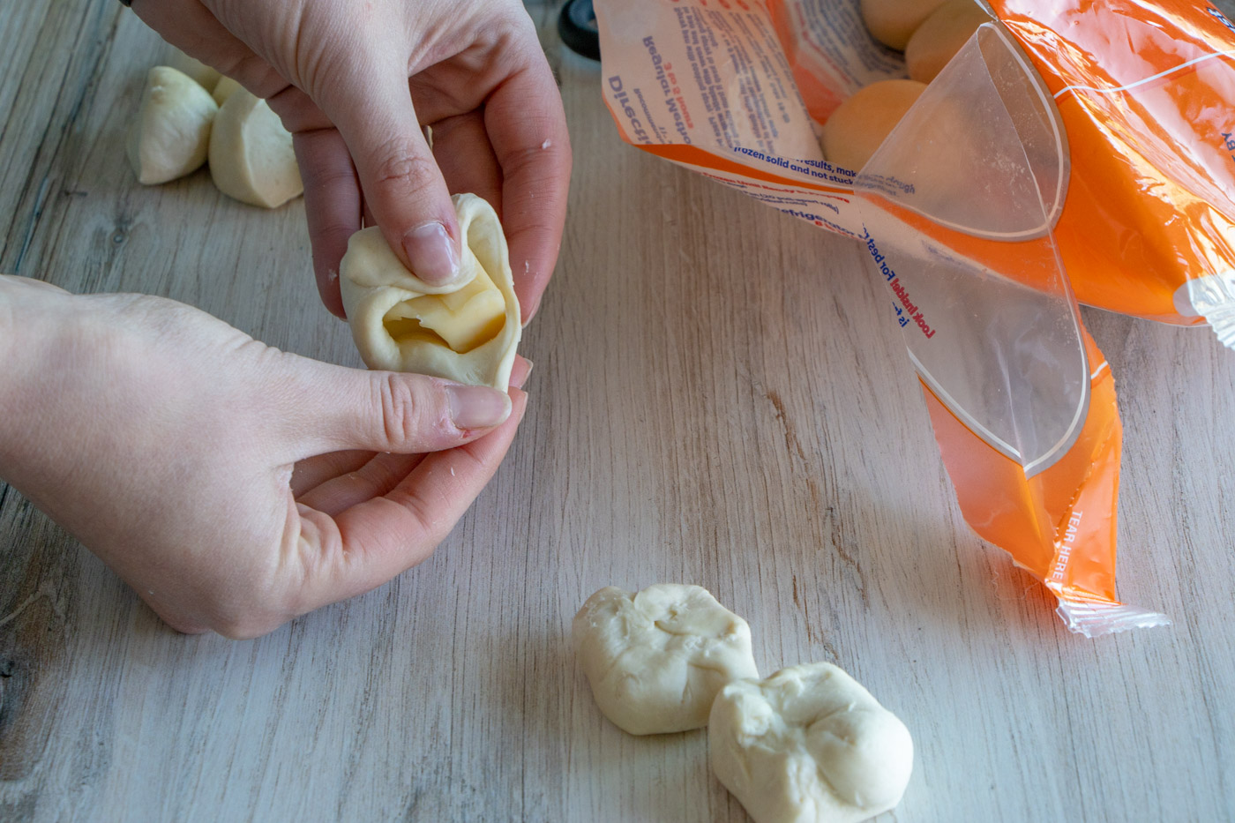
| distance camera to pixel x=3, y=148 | 51.3 centimeters |
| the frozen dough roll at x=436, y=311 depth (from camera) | 38.1 centimeters |
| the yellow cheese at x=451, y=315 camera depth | 38.1 centimeters |
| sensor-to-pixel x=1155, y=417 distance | 42.7 centimeters |
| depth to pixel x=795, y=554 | 39.9 centimeters |
